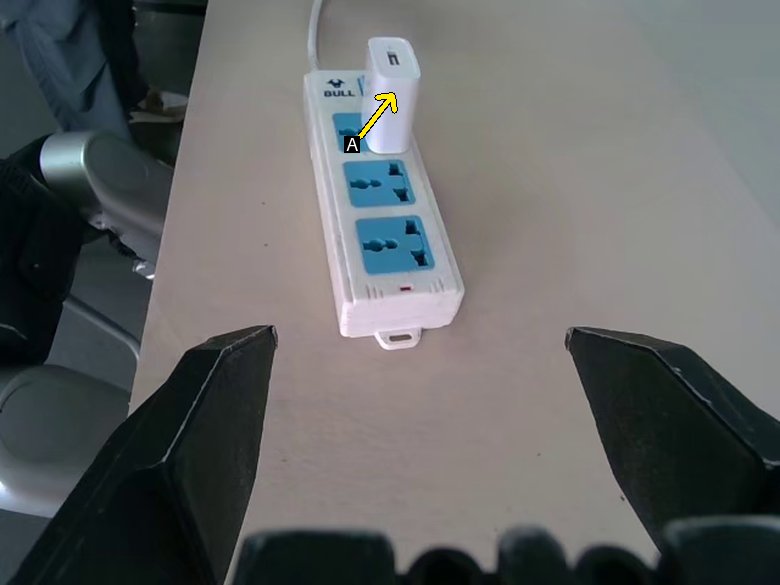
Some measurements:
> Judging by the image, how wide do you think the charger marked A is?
about 24 mm
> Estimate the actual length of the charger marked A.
about 57 mm
